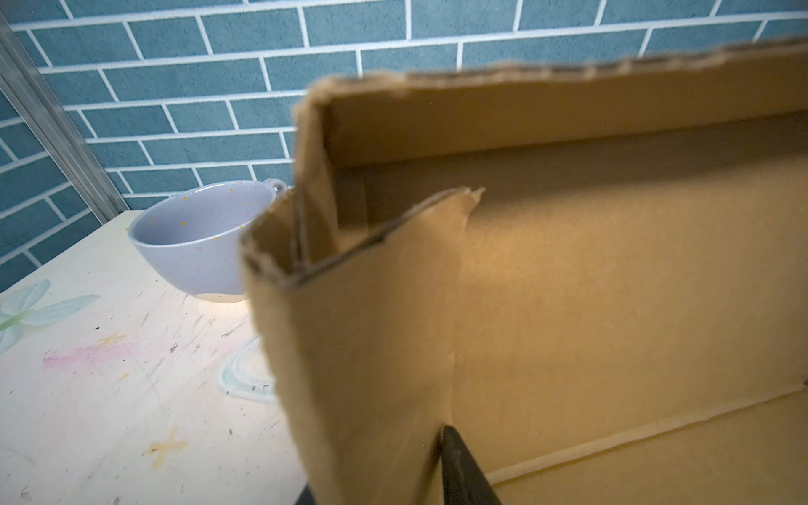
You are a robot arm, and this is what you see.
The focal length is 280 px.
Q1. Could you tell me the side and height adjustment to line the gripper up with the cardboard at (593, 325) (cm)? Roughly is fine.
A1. 8 centimetres right, then 2 centimetres up

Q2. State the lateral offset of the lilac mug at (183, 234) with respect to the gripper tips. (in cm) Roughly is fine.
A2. 22 centimetres left

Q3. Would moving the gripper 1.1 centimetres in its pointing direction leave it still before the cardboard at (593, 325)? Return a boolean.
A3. true

